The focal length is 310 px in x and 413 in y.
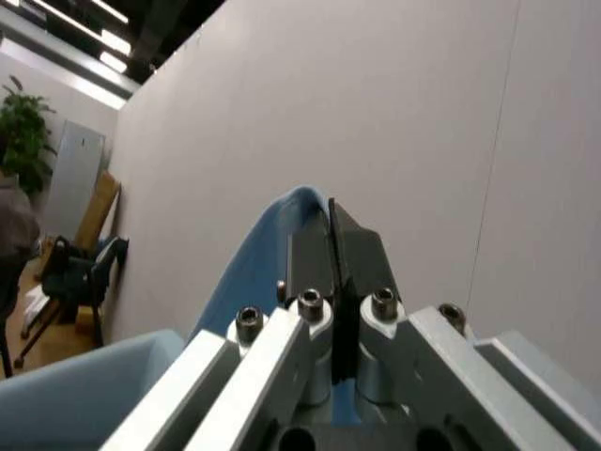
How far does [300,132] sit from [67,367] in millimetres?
1020

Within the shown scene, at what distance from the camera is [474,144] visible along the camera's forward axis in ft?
1.870

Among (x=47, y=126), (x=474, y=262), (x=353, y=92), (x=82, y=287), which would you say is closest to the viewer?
(x=474, y=262)

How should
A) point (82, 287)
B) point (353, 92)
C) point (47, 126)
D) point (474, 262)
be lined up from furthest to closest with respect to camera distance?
point (47, 126) → point (82, 287) → point (353, 92) → point (474, 262)

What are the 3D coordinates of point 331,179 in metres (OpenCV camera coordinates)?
(0.093, -0.097, 0.847)

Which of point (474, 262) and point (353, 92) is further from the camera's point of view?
point (353, 92)

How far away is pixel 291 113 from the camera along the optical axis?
105.3cm

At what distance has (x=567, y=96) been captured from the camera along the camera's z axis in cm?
47.5

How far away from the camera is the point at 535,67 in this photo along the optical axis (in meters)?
0.517

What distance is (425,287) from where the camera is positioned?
0.590 metres

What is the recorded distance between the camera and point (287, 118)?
1062mm

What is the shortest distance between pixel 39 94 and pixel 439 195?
529.9 centimetres

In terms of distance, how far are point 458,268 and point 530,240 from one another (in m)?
0.113

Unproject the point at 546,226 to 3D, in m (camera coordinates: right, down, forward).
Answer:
(0.385, 0.001, 0.465)

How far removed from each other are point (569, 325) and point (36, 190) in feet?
17.196

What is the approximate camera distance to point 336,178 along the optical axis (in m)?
0.833

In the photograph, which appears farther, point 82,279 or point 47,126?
point 47,126

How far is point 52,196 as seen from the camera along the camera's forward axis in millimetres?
3918

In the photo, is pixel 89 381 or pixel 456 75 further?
pixel 89 381

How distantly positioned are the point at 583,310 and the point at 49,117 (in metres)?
5.429

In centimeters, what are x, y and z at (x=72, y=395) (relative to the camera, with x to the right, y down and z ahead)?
(-79.0, 44.5, 105.6)

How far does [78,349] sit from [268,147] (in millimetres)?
2218

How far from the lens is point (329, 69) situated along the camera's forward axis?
944 millimetres
